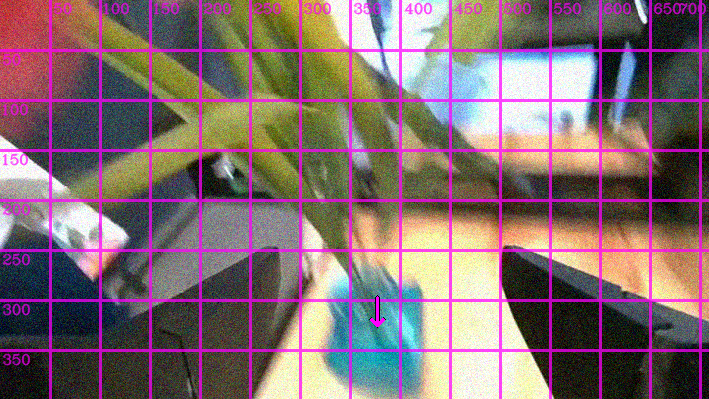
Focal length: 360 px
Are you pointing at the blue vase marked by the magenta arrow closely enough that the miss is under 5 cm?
Nope
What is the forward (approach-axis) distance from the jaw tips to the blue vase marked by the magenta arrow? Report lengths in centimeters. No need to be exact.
10 cm
